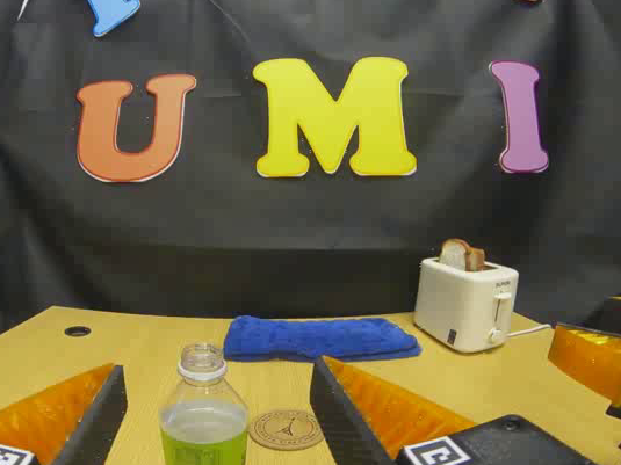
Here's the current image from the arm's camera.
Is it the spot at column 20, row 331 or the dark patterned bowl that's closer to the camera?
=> This photo doesn't show any dark patterned bowl.
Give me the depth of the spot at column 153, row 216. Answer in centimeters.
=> roughly 68.7 centimeters
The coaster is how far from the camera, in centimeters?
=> roughly 34.5 centimeters
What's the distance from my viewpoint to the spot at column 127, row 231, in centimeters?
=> roughly 68.2 centimeters
